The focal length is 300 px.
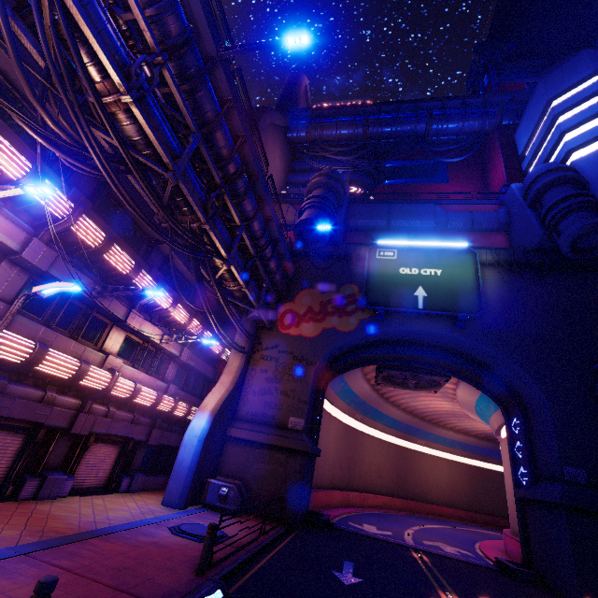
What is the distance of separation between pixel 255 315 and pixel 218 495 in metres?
10.3

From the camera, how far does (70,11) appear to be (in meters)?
7.03

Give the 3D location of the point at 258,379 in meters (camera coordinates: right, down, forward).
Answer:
(-2.73, 5.43, 20.09)

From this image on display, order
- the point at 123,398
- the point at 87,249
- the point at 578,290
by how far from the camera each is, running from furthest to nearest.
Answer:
1. the point at 578,290
2. the point at 123,398
3. the point at 87,249

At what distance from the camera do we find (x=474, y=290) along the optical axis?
1995 cm

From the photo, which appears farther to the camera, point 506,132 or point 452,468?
point 452,468

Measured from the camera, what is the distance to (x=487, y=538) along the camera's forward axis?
29422mm

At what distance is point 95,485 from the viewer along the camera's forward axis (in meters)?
13.7

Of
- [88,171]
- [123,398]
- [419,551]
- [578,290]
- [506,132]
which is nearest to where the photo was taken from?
[88,171]

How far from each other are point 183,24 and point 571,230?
851 inches

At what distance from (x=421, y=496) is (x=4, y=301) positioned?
49914 mm

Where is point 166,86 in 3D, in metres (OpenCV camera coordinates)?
(-4.57, -7.35, 10.34)

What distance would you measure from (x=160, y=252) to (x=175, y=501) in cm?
1230

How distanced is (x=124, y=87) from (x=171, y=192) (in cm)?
371

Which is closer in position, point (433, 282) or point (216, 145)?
point (216, 145)

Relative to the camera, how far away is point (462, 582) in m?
12.6

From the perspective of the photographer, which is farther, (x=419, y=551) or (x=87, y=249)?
(x=419, y=551)

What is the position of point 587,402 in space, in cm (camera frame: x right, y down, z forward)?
(1568, 562, 1627)

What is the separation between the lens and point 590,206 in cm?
1783

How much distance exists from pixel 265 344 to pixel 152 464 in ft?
31.9

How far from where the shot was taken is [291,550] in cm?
1190

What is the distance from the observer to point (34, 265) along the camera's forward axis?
9.99m

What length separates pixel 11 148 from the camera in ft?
28.7
